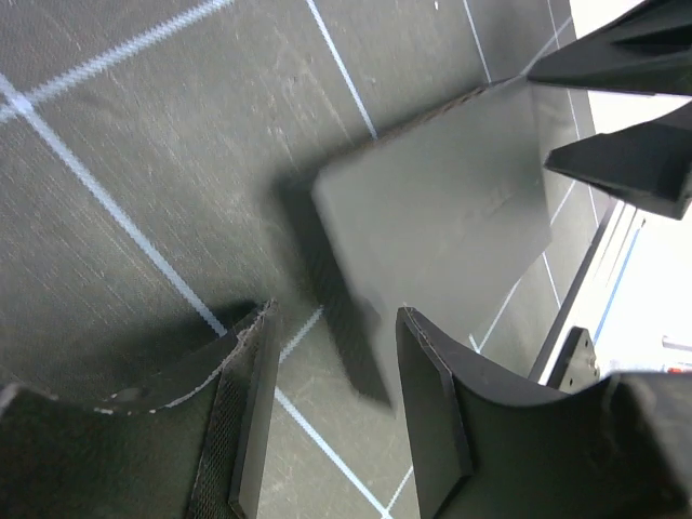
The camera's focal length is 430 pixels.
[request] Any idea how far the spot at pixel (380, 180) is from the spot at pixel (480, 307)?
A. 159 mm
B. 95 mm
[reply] B
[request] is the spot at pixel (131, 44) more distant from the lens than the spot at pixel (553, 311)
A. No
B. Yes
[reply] A
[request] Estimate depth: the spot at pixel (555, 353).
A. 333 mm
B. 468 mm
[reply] A
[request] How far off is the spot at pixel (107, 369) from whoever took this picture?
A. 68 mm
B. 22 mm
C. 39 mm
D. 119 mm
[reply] D
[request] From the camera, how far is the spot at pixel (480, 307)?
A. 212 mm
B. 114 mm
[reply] A
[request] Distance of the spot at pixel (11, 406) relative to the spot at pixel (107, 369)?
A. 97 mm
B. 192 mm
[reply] A
